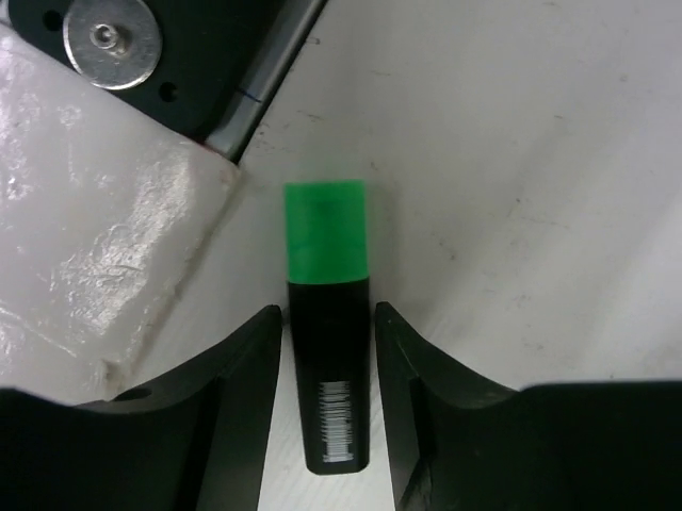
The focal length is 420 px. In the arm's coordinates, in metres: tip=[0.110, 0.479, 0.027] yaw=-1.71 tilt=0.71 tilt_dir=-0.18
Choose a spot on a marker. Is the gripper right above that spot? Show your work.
Marker: at (325, 212)
Where the gripper would land: (328, 312)
Offset right in the picture ~ 0.000 m
Offset up in the picture ~ 0.036 m
Picture right, in the arm's axes = (cos(yaw), sin(yaw)) = (cos(-1.71), sin(-1.71)) = (-0.139, -0.990)
Picture up, in the arm's axes = (-sin(yaw), cos(yaw)) = (0.990, -0.139)
Move = offset right * picture right + offset up * picture up = 0.000 * (-0.139, -0.990) + 0.036 * (0.990, -0.139) = (0.036, -0.005) m
Goal = tip + move = (0.110, 0.479) + (0.036, -0.005) = (0.146, 0.474) m
Distance to move = sqrt(0.036**2 + (-0.005)**2) = 0.036 m
Lined up (within 0.02 m)? 0.036 >= 0.02, so no
